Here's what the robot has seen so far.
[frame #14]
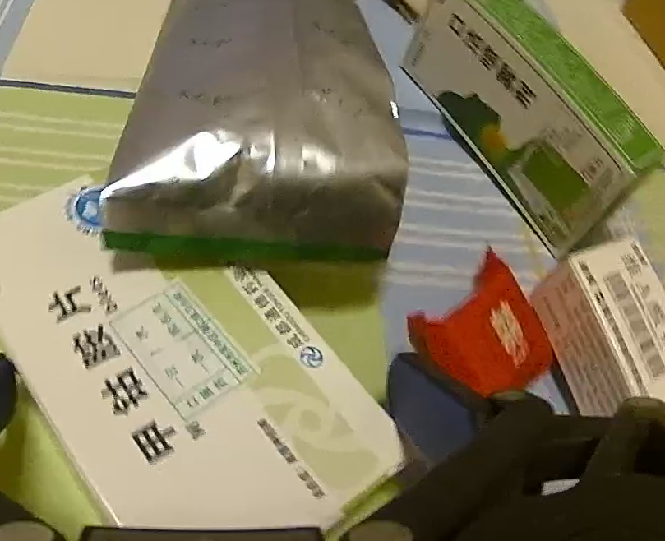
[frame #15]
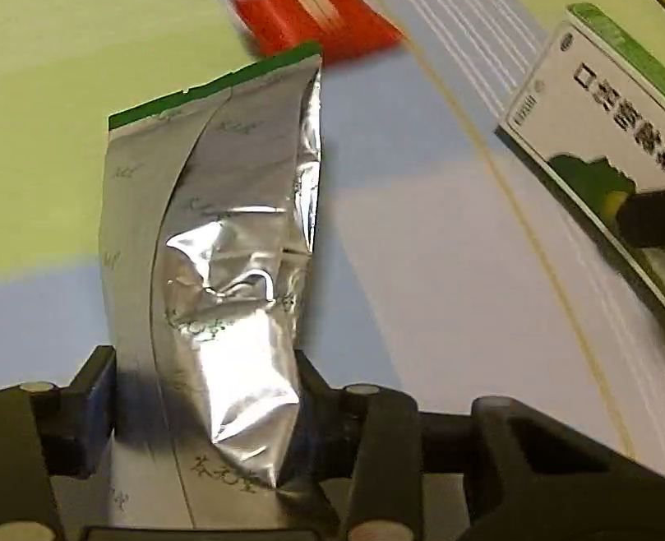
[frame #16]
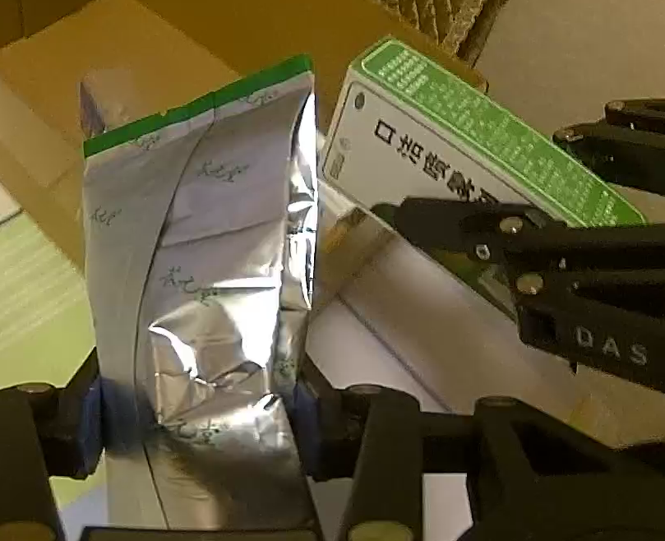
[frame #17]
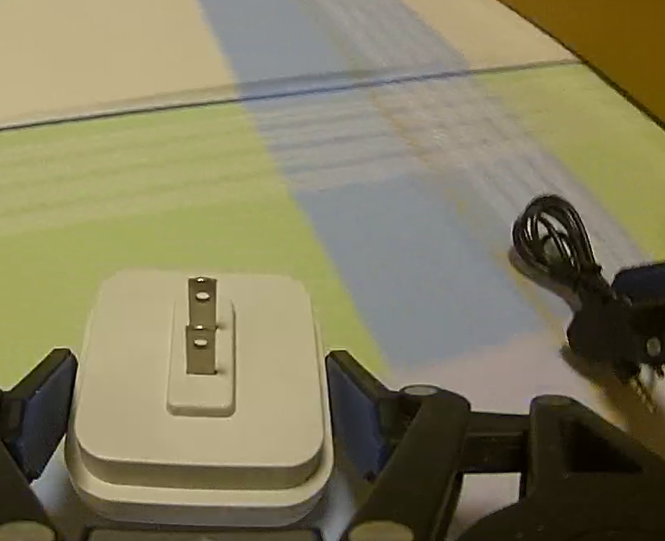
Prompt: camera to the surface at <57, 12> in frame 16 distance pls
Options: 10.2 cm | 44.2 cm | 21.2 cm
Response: 44.2 cm

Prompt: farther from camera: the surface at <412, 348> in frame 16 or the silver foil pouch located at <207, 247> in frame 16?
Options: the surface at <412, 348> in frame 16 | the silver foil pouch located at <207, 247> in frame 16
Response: the surface at <412, 348> in frame 16

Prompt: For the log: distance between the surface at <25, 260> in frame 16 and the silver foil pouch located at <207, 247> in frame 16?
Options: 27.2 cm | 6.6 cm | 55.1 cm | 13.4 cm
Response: 27.2 cm

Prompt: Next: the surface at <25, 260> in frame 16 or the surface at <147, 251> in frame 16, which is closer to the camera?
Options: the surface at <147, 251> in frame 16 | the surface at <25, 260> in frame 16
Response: the surface at <147, 251> in frame 16

